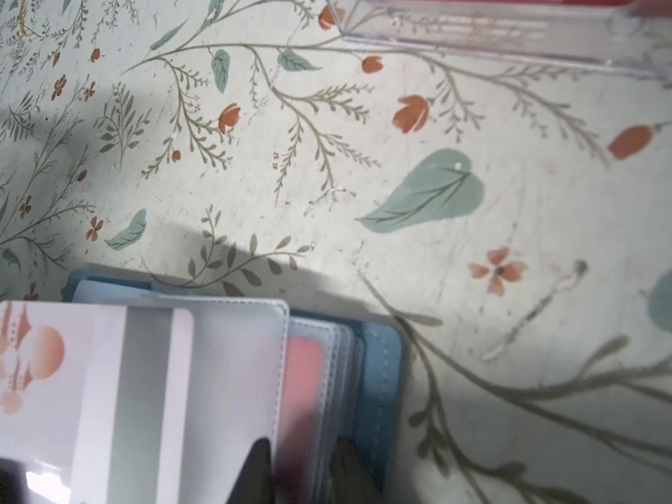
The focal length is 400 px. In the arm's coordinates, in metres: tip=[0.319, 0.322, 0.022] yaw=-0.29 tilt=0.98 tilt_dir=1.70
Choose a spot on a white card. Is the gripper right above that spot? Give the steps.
White card: at (100, 411)
Spot straight below the gripper: (303, 463)
Error right in the picture ≈ -0.041 m
Error up in the picture ≈ 0.012 m
Picture right, in the arm's axes = (cos(yaw), sin(yaw)) = (cos(-0.29), sin(-0.29)) = (0.958, -0.286)
Picture up, in the arm's axes = (-sin(yaw), cos(yaw)) = (0.286, 0.958)
Move = error right × picture right + error up × picture up = -0.041 × (0.958, -0.286) + 0.012 × (0.286, 0.958) = (-0.036, 0.023) m
Goal = tip + move = (0.319, 0.322) + (-0.036, 0.023) = (0.283, 0.345) m
Length of the move = √((-0.036)² + 0.023²) = 0.043 m
Lined up (within 0.02 m)? 0.043 ≥ 0.02, so no
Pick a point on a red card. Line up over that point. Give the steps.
Red card: at (304, 373)
Spot straight below the gripper: (303, 463)
Error right in the picture ≈ 0.004 m
Error up in the picture ≈ 0.019 m
Picture right, in the arm's axes = (cos(yaw), sin(yaw)) = (cos(-0.29), sin(-0.29)) = (0.958, -0.286)
Picture up, in the arm's axes = (-sin(yaw), cos(yaw)) = (0.286, 0.958)
Move = error right × picture right + error up × picture up = 0.004 × (0.958, -0.286) + 0.019 × (0.286, 0.958) = (0.009, 0.017) m
Goal = tip + move = (0.319, 0.322) + (0.009, 0.017) = (0.328, 0.339) m
Length of the move = √(0.009² + 0.017²) = 0.019 m
Lined up already (within 0.02 m)? 0.019 < 0.02, so yes
